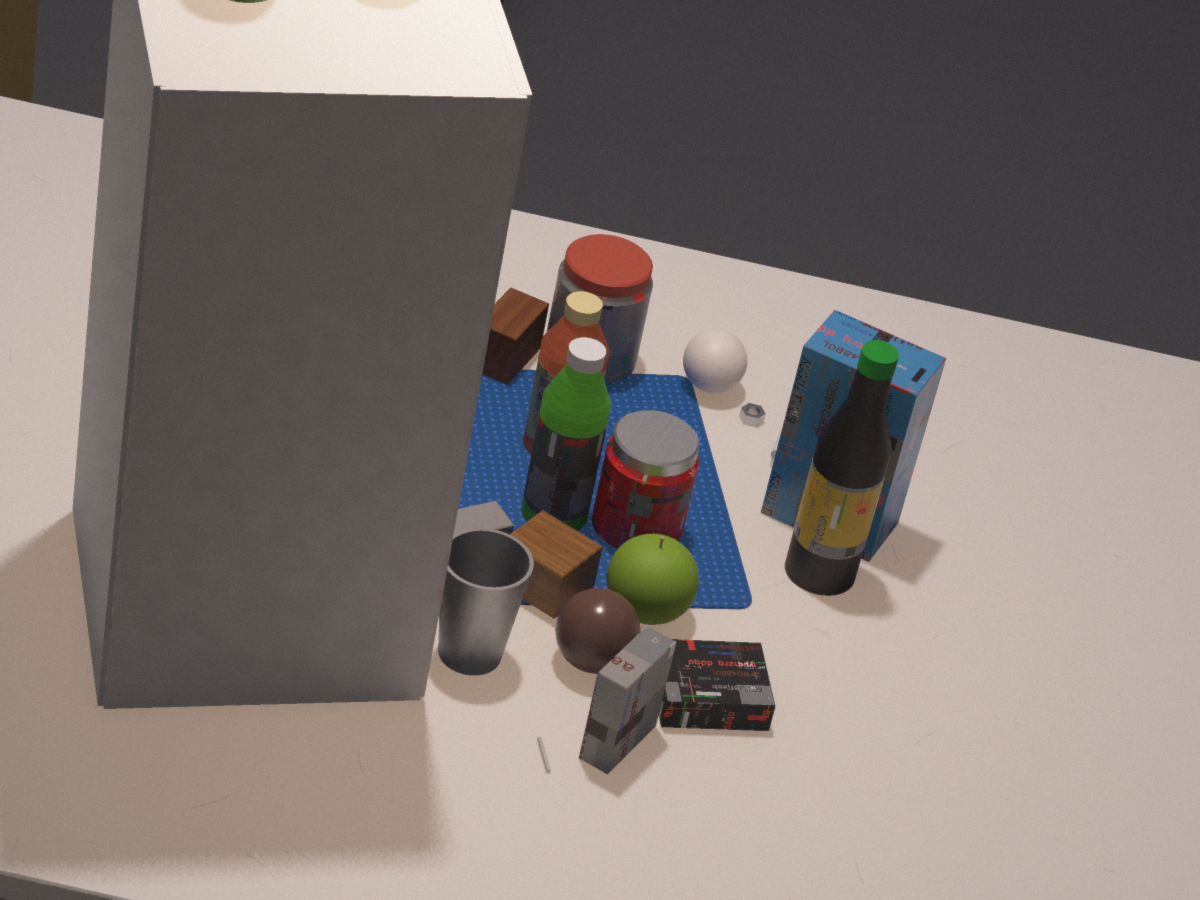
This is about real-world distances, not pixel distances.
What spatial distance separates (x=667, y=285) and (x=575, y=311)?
32.9 centimetres

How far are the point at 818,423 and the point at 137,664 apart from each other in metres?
0.61

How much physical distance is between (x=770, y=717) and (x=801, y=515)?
0.656 ft

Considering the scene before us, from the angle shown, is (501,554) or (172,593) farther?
(501,554)

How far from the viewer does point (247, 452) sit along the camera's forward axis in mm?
2234

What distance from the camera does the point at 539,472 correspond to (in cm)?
257.8

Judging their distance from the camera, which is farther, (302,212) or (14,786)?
(14,786)

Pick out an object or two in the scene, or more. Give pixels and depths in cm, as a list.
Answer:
- ball (595, 628): 244.4 cm
- cup (481, 598): 240.0 cm

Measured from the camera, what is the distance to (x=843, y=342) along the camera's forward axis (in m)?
2.58

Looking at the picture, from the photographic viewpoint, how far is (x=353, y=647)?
2377 mm

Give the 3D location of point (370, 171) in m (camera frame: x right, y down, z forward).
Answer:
(-0.152, -0.184, 2.101)

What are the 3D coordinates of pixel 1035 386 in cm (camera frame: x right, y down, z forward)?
(39.6, -5.8, 288.5)

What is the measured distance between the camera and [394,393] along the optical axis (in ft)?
7.31

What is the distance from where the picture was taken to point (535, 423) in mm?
2663

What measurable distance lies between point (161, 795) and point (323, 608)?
180mm

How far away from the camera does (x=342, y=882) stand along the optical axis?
227.2 centimetres

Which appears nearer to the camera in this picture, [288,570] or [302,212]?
[302,212]

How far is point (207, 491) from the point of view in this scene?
224.9 centimetres
